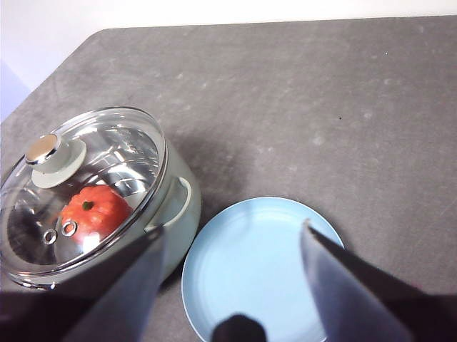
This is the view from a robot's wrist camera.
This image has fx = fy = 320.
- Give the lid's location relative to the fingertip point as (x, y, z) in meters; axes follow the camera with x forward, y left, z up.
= (0.285, 0.216, -0.021)
